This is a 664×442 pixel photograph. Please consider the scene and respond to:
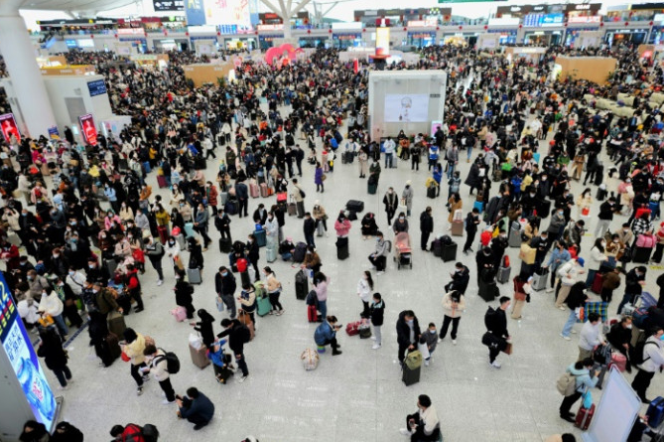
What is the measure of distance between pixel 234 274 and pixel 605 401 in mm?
7825

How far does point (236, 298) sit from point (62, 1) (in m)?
83.0

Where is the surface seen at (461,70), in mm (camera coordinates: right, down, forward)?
(13017, -15219, 41711)

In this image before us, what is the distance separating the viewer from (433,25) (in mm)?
62132

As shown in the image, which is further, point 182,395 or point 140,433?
point 182,395

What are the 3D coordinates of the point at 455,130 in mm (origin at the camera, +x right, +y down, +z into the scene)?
(5300, -3889, 17784)

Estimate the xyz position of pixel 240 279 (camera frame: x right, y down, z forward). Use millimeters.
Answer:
(-2196, 1409, 9923)

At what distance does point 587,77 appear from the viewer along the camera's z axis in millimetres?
33978

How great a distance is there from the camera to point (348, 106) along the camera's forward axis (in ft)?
83.7

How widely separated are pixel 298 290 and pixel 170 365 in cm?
339

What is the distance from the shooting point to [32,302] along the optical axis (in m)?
7.67

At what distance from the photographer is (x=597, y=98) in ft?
86.8

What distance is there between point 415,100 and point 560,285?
42.5 feet

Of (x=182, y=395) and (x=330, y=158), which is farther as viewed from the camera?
(x=330, y=158)

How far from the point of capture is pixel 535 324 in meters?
8.19

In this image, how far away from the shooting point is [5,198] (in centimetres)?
1292

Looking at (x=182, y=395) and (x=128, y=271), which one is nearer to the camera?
(x=182, y=395)

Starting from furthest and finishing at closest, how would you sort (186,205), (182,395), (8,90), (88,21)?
1. (88,21)
2. (8,90)
3. (186,205)
4. (182,395)

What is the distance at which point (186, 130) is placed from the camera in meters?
19.6

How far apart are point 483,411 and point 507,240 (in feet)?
16.5

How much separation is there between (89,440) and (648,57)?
5288 cm

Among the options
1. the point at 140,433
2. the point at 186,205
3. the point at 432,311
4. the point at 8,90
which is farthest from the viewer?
the point at 8,90

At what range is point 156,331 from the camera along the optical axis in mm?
8370
